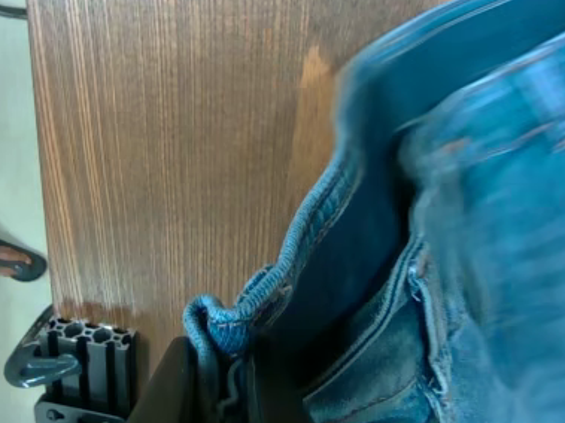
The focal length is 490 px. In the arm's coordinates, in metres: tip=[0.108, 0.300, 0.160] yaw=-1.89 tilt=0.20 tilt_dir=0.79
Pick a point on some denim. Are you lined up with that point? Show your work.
Denim: at (541, 64)
Where the gripper would land: (282, 138)
Error right in the image ~ 0.104 m
Error up in the image ~ 0.044 m
Image right, in the arm's axes = (cos(yaw), sin(yaw)) = (cos(-1.89), sin(-1.89)) = (-0.314, -0.949)
Image up, in the arm's axes = (-sin(yaw), cos(yaw)) = (0.949, -0.314)
Move = error right * image right + error up * image up = 0.104 * (-0.314, -0.949) + 0.044 * (0.949, -0.314) = (0.009, -0.113) m
New position = tip + move = (0.108, 0.300) + (0.009, -0.113) = (0.117, 0.187) m
Length of the move = sqrt(0.009**2 + (-0.113)**2) = 0.113 m
Lined up (within 0.02 m)? 0.113 >= 0.02, so no
